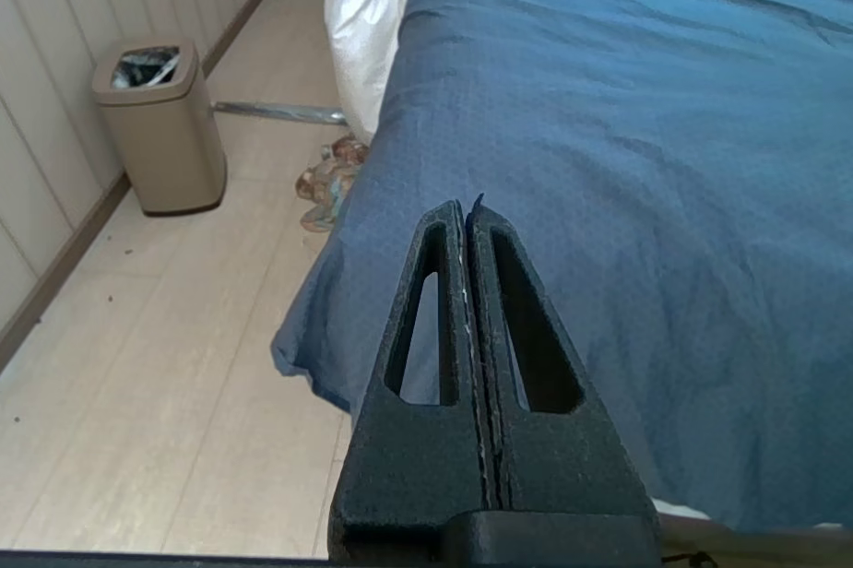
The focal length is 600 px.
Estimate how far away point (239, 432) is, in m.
0.861
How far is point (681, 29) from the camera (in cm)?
52.9
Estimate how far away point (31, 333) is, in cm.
99.0
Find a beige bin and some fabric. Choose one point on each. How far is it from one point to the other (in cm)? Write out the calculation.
Beige bin: at (157, 114), depth ≈ 101.5 cm
Fabric: at (661, 54), depth ≈ 49.7 cm
Difference in the image plane ≈ 64.4 cm
Depth difference = 101.5 - 49.7 = 51.8 cm
Distance = √(difference in the image plane² + depth difference²) = √(64.4² + 51.8²) = 82.6 cm
